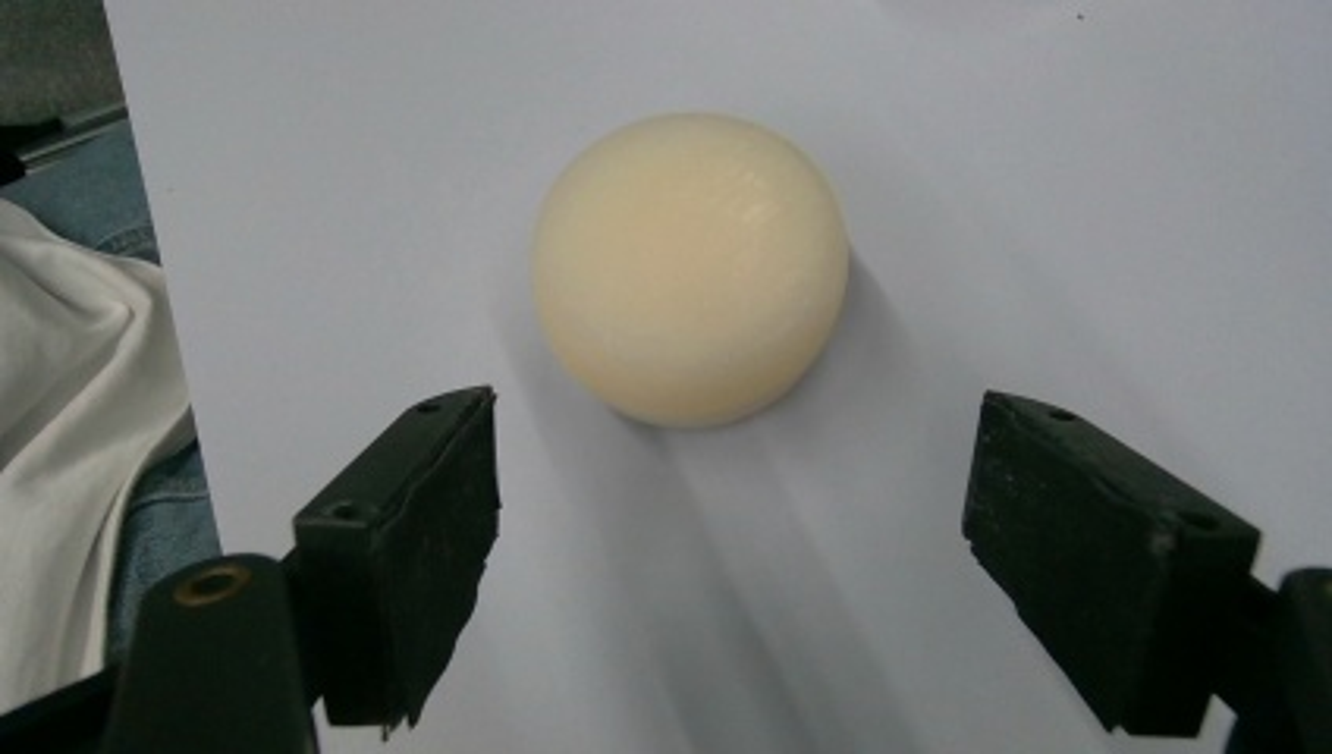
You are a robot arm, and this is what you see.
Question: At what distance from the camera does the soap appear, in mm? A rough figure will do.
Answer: 126

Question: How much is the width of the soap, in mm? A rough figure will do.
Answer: 61

